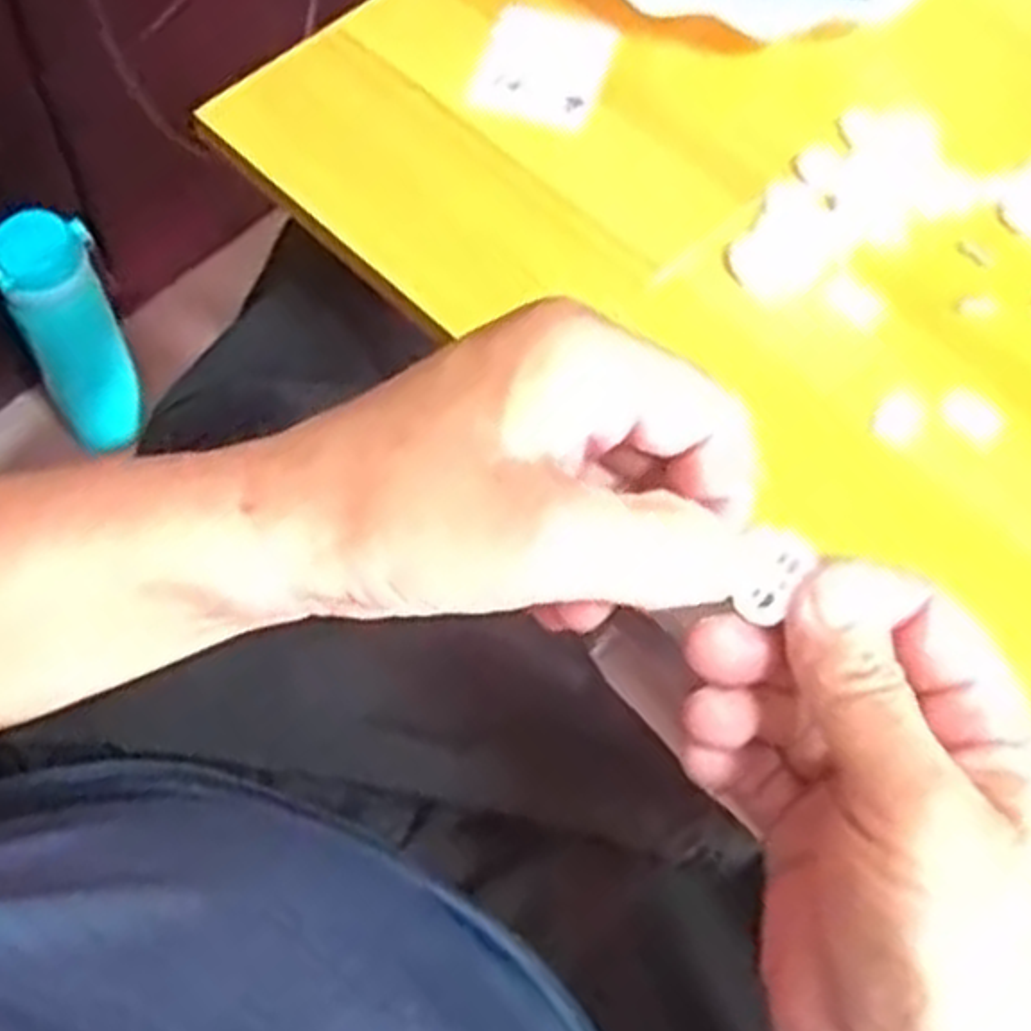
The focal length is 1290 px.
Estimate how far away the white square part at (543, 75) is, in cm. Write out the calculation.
Edges: (483, 50), (604, 83)
Actual size ≈ 5.2 cm
Size in pixels = √((604 − 483)² + (83 − 50)²) = 125 px
Depth = focal length × actual size ÷ size in pixels = 1290 × 5.2 ÷ 125 = 53.7 cm
